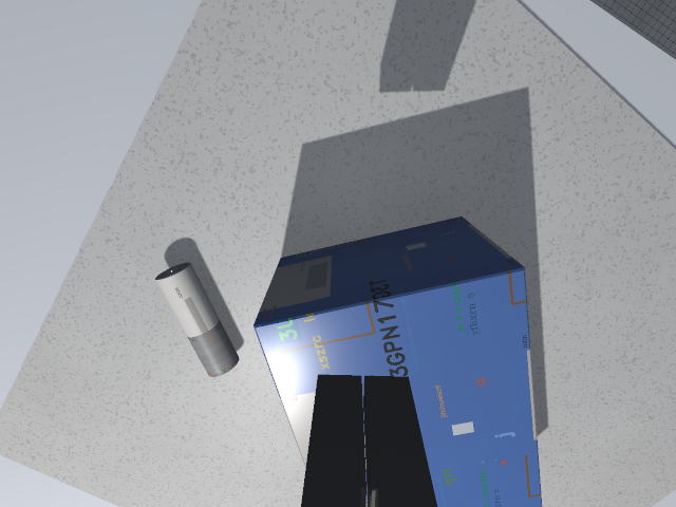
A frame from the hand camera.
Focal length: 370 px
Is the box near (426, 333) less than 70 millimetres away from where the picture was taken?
No.

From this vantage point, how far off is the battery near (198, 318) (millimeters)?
216 millimetres.

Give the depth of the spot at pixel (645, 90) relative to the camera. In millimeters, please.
195 millimetres.

